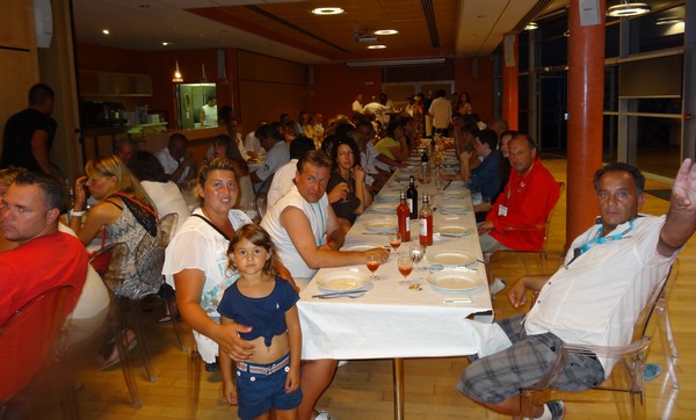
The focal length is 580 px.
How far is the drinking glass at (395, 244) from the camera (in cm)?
290.2
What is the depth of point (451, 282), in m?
2.46
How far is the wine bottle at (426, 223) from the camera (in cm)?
310.5
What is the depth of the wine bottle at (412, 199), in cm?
401.6
